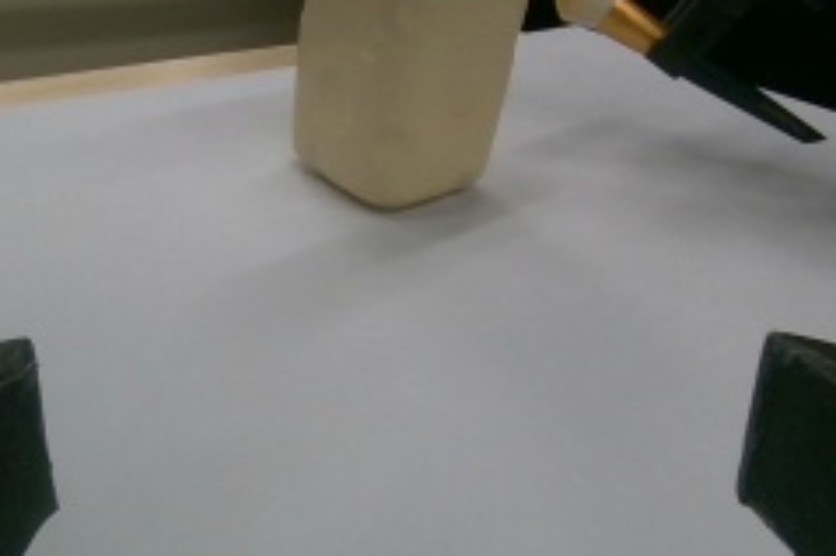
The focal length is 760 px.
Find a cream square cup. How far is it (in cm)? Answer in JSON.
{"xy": [407, 33], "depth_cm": 30.8}
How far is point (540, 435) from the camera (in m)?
0.247
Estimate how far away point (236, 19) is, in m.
1.776
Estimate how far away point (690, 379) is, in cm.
28.0
